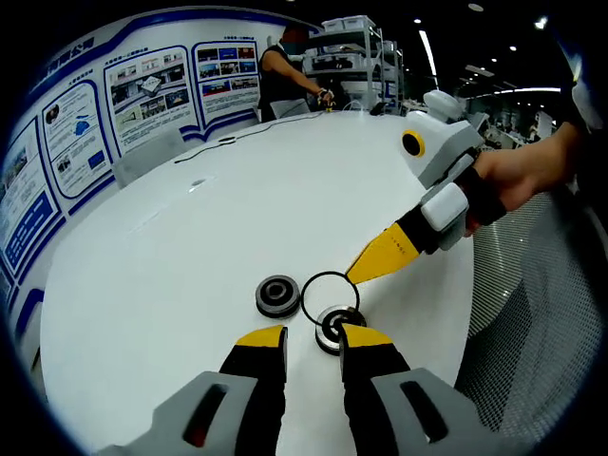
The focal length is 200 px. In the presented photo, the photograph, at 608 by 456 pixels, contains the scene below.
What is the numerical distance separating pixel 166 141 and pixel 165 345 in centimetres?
105.1

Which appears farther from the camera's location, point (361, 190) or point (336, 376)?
point (361, 190)

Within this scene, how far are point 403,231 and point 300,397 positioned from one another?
0.483ft

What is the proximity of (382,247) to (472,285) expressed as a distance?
16.4 cm

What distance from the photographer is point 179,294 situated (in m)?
0.20

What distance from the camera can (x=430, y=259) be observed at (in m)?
0.22

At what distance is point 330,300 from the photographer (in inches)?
7.52

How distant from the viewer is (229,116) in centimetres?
202.7

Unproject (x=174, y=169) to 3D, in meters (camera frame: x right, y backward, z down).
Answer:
(-0.532, -0.637, -0.251)

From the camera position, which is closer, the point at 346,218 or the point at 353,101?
the point at 346,218

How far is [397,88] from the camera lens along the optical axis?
2.56 m

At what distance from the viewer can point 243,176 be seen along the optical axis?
45.9 centimetres

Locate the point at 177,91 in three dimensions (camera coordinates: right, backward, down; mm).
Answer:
(-1350, -1337, -1448)

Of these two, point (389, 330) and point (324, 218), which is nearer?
point (389, 330)

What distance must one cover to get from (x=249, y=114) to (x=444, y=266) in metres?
2.77

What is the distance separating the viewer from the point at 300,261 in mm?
235

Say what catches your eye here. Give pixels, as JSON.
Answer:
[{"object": "ring", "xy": [329, 275]}]

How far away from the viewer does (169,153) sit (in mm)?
811
